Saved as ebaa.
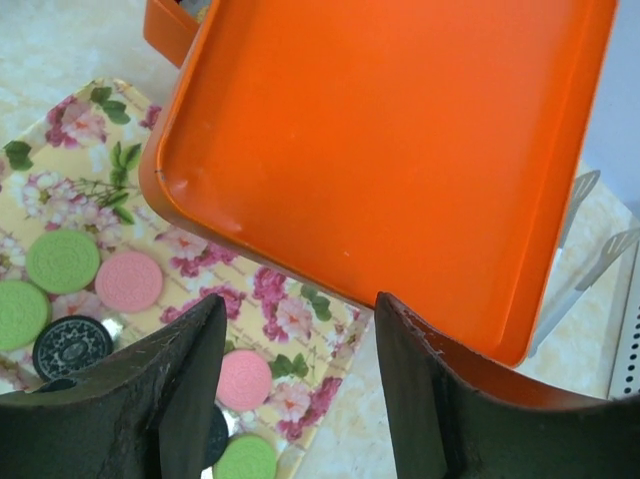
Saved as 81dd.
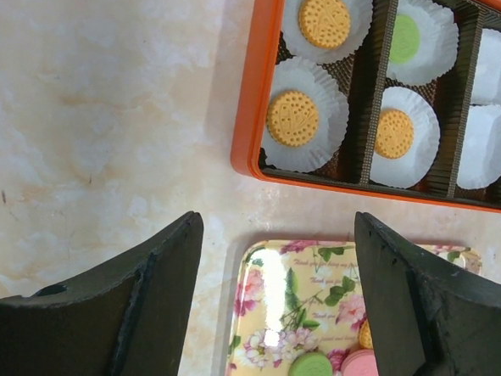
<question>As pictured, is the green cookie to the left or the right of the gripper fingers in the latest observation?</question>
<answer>right</answer>
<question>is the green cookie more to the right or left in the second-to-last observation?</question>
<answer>left</answer>
